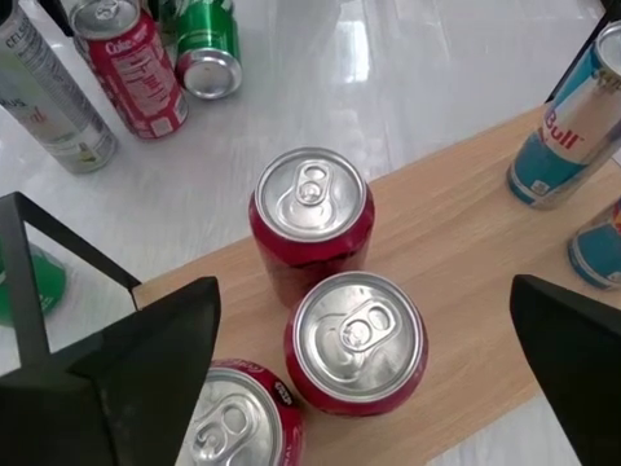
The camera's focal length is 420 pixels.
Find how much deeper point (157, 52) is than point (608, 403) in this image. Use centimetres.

about 29.0 cm

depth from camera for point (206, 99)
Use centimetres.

about 45.0 cm

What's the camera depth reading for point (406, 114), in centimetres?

about 43.2 cm

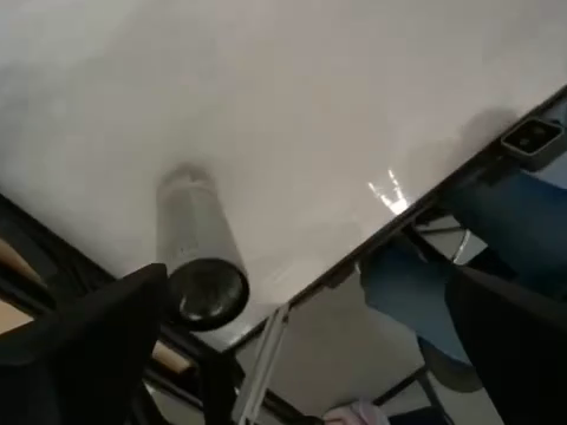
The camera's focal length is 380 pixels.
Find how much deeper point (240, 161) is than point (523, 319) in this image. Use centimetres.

about 28.7 cm

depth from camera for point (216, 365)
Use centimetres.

about 45.6 cm

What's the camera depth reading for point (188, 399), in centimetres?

about 44.5 cm

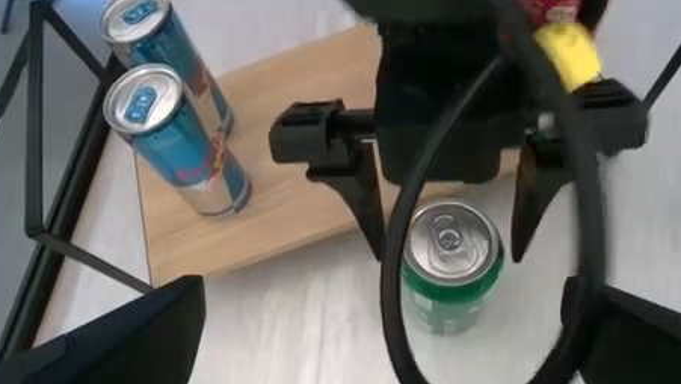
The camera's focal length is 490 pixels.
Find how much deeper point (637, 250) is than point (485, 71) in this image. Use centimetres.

about 20.1 cm

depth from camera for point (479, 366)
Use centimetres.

about 35.8 cm

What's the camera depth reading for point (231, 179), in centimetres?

about 37.1 cm

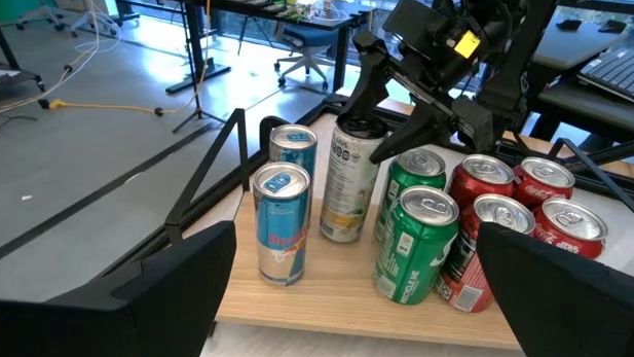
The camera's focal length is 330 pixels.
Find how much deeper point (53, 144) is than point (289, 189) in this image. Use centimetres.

about 184.4 cm

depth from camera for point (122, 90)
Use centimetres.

about 281.0 cm

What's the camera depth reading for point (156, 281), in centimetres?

about 6.6 cm

